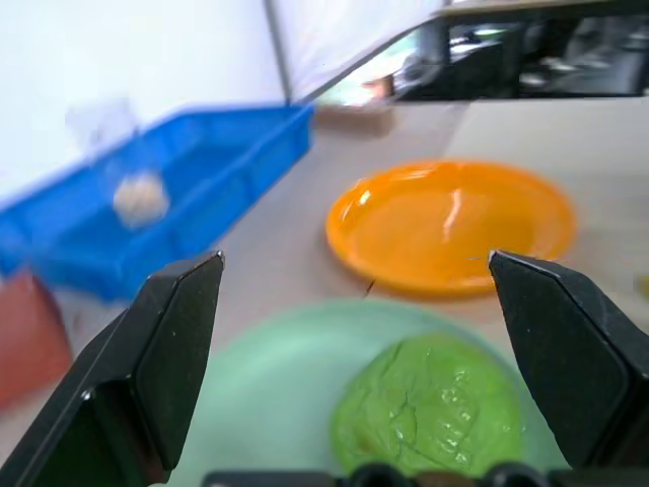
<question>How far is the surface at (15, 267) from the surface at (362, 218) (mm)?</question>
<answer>roughly 326 millimetres</answer>
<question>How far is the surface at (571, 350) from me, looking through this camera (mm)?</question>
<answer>Roughly 72 millimetres from the viewpoint.</answer>
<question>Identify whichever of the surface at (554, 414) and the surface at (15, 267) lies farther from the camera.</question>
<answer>The surface at (15, 267) is further.</answer>
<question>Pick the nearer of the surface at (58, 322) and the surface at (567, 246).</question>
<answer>The surface at (567, 246), by the look of it.</answer>
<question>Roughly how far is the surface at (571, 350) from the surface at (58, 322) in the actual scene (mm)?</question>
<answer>Around 357 millimetres, point to point.</answer>
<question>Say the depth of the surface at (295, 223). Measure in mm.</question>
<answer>410 millimetres or so.</answer>
